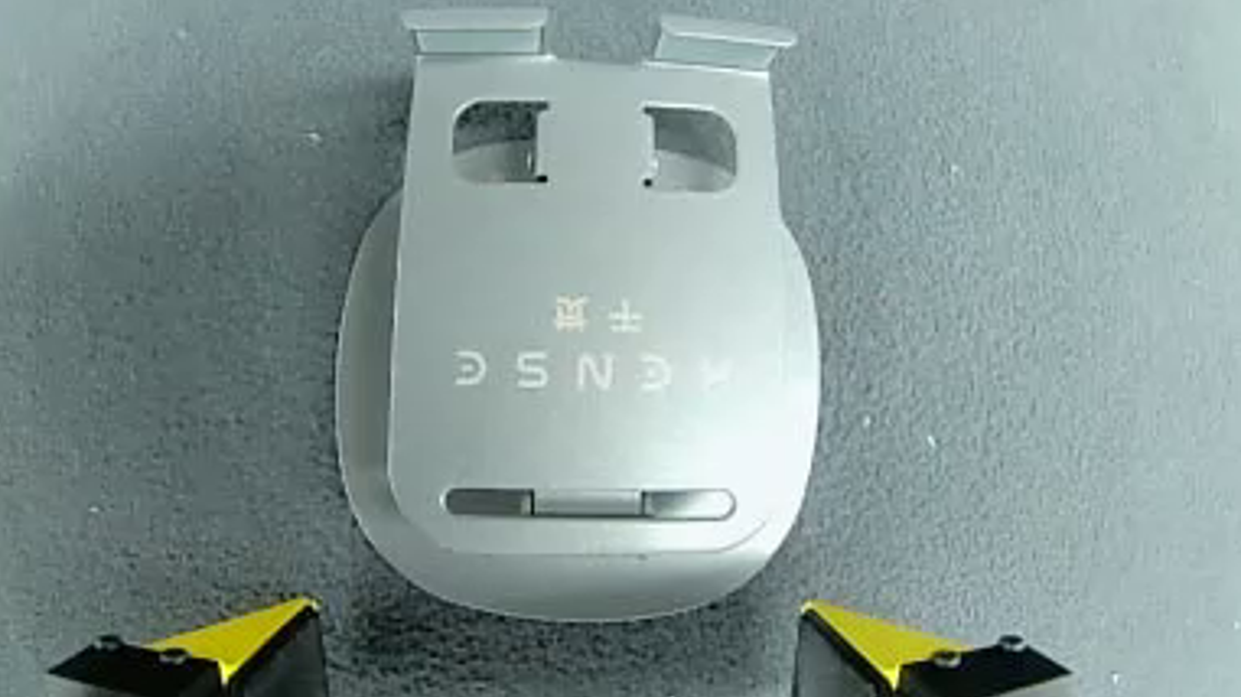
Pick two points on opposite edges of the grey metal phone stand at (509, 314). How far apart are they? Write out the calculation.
True span ≈ 8.4 cm
Edge pixels: (343, 314), (815, 314)
Apparent span = 815 - 343 = 472 px
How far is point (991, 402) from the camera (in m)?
0.12
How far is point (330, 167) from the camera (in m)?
0.12
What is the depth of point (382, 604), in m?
0.11
